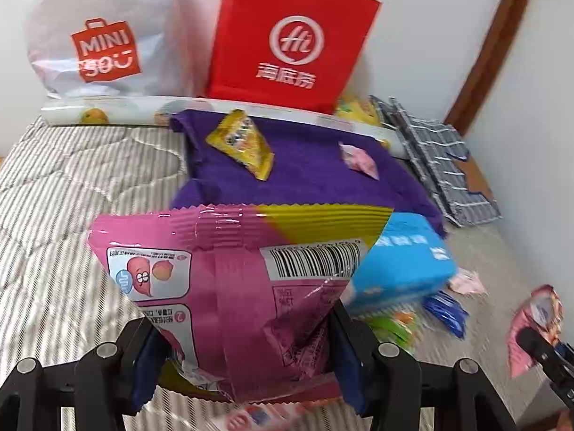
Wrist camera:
If a divider were set up midway between the yellow snack packet at (x=237, y=137) and the blue package at (x=407, y=263), which compartment would the yellow snack packet at (x=237, y=137) end up in, from the camera's view: right or left?
A. right
B. left
Answer:
B
Scanning the photo from right to left, which object comes up first: the blue package at (x=407, y=263) or the yellow snack packet at (x=237, y=137)?
A. the yellow snack packet
B. the blue package
Answer:
B
Assuming they are the same real size, which would fill more of this camera's frame, the blue package at (x=407, y=263) or the yellow snack packet at (x=237, y=137)?
A. the blue package
B. the yellow snack packet
Answer:
A
Would it be correct to say the yellow snack packet at (x=237, y=137) sits farther from the lens than the blue package at (x=407, y=263)?
A. no
B. yes
Answer:
B
